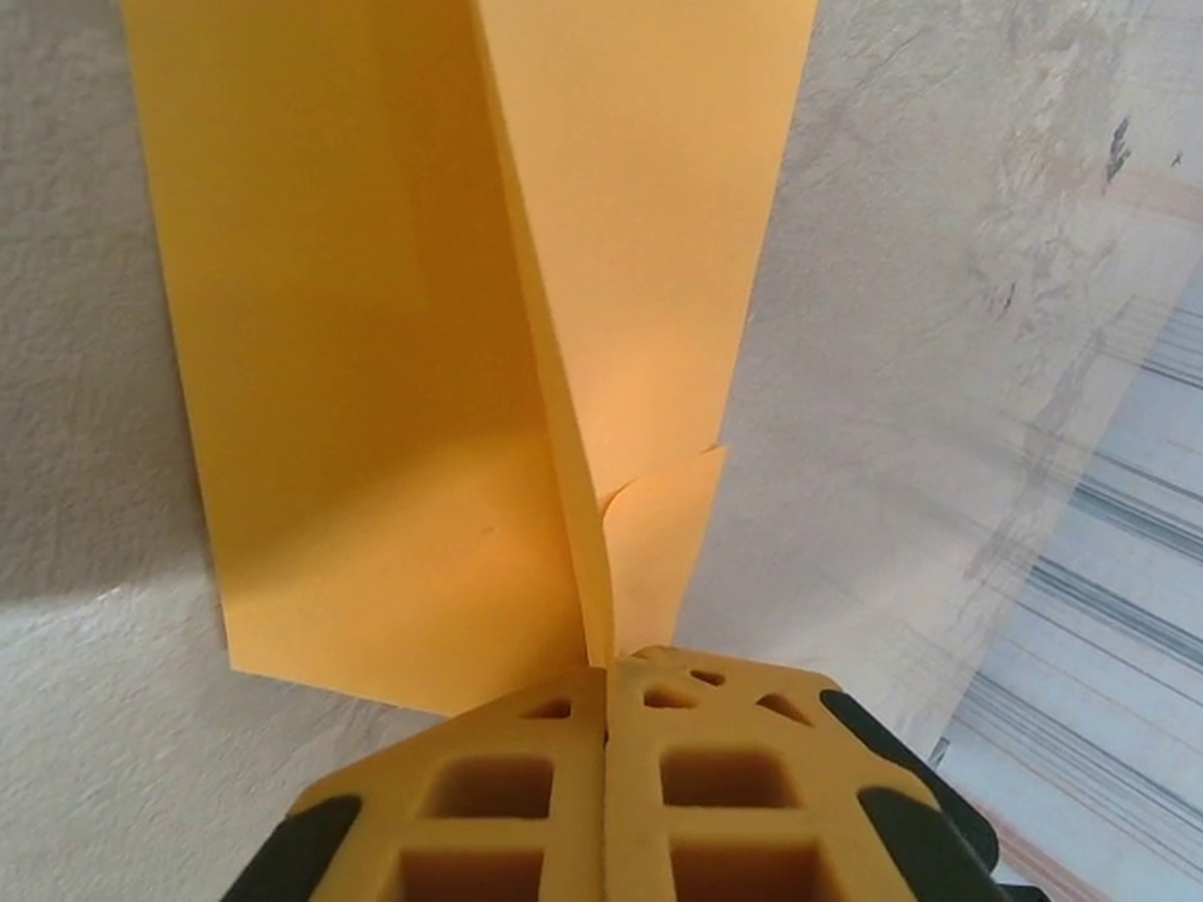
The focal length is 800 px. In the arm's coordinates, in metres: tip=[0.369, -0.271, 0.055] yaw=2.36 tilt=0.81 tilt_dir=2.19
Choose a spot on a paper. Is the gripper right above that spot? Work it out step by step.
Paper: at (465, 156)
Where the gripper would land: (453, 575)
Gap right in the picture: about 0.009 m
Gap up in the picture: about 0.055 m
Picture right, in the arm's axes = (cos(yaw), sin(yaw)) = (cos(2.36), sin(2.36)) = (-0.710, 0.704)
Picture up, in the arm's axes = (-sin(yaw), cos(yaw)) = (-0.704, -0.710)
Move = gap right * picture right + gap up * picture up = 0.009 * (-0.710, 0.704) + 0.055 * (-0.704, -0.710) = (-0.045, -0.033) m
New position = tip + move = (0.369, -0.271) + (-0.045, -0.033) = (0.324, -0.304) m
Distance to move = sqrt((-0.045)^2 + (-0.033)^2) = 0.056 m
Lined up (within 0.02 m)? 0.056 >= 0.02, so no
